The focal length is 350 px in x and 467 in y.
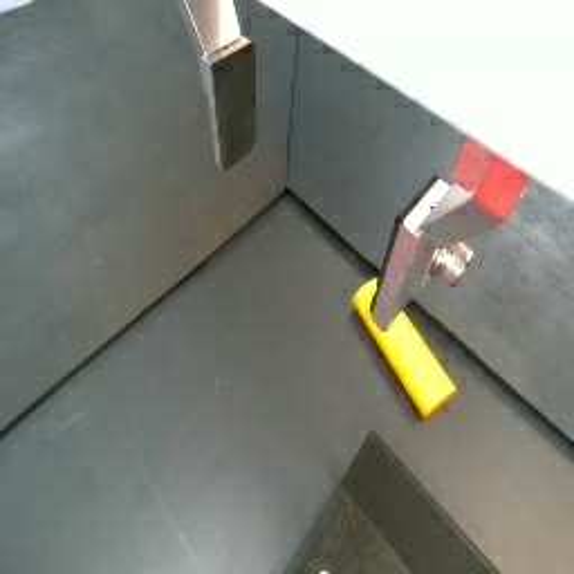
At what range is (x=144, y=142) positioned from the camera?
32.4 centimetres

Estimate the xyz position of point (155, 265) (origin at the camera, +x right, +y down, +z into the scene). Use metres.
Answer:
(-0.119, -0.017, 0.334)

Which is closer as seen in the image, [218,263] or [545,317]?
[545,317]

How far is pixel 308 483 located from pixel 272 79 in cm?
31.4

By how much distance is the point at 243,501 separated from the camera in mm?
261

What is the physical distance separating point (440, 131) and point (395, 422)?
20.5 cm

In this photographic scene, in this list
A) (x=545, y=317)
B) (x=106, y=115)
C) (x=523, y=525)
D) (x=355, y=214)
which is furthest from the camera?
(x=355, y=214)

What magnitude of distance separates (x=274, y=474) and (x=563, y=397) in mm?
234

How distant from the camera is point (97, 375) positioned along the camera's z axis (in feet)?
1.006

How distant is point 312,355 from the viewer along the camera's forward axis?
31.9cm

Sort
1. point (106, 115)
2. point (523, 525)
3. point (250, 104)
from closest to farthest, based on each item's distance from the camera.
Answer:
point (250, 104), point (523, 525), point (106, 115)

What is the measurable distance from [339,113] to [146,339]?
0.264m

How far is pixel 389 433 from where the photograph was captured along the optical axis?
0.286 metres

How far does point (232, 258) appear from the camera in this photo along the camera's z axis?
1.215 feet

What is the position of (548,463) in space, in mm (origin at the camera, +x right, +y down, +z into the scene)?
(213, 103, 276)

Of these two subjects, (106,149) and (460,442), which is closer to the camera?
(460,442)

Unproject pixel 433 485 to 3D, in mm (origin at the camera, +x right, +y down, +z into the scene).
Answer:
(118, 113, 268)

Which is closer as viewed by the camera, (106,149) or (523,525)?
(523,525)

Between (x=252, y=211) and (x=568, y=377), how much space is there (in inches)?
12.03

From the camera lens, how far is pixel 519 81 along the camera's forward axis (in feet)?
0.200

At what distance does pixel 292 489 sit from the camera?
0.266 metres

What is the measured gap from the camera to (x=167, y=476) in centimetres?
26.9

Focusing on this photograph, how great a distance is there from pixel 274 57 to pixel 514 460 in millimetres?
373
